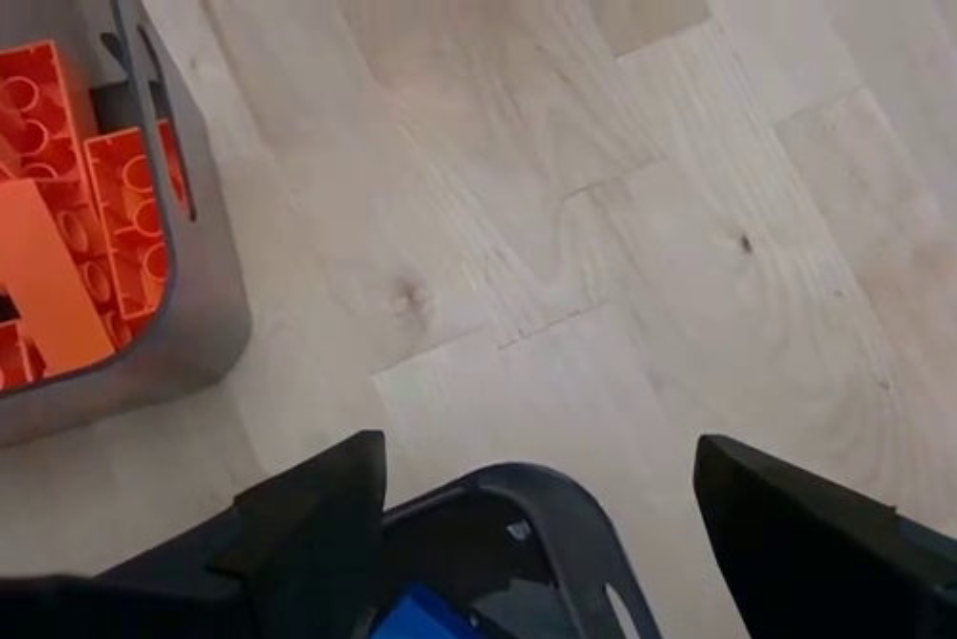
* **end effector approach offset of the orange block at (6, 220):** 7.1 cm
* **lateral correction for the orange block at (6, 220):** left
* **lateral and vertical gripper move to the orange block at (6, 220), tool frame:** left 14.2 cm, up 3.0 cm
